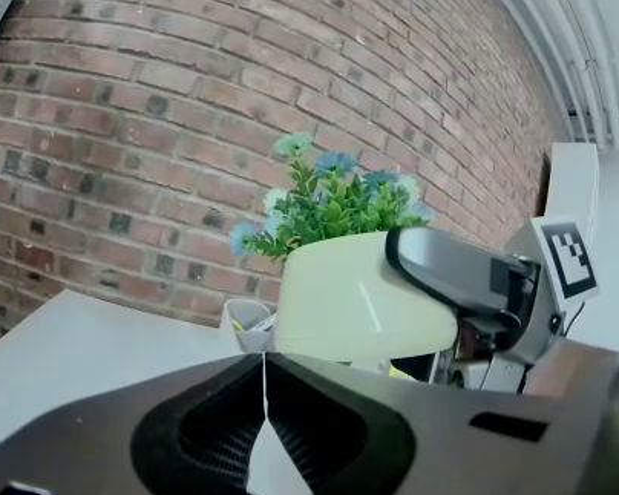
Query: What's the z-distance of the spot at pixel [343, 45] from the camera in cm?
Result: 37.0
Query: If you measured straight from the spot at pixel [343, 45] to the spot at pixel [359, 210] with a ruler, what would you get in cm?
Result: 41.0
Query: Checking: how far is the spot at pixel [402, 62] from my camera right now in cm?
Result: 42.2
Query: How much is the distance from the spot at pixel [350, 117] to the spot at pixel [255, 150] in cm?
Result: 19.9
